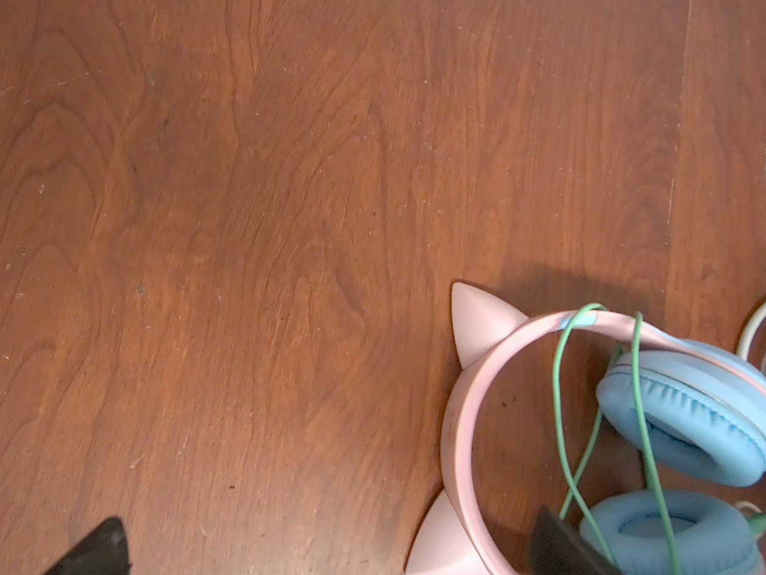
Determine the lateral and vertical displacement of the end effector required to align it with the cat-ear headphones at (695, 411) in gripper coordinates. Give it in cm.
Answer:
The gripper should go 19.5 centimeters right and 5.8 centimeters down.
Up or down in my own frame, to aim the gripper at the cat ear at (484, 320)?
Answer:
To aim directly at the cat ear at (484, 320), the end effector must shift, in its own frame, down.
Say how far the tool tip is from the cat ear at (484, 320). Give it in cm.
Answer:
Around 19.3 centimeters to the cat ear at (484, 320).
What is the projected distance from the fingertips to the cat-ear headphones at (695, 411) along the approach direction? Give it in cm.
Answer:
Around 10.5 centimeters to go.
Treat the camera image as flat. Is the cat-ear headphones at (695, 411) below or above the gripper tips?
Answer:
In the camera image, the cat-ear headphones at (695, 411) is above the gripper tips.
